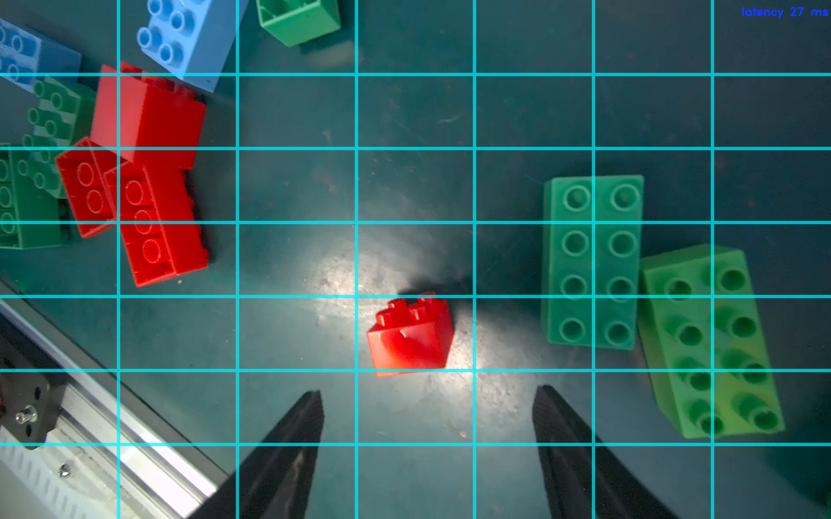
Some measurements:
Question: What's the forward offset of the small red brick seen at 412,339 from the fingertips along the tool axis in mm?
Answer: 30 millimetres

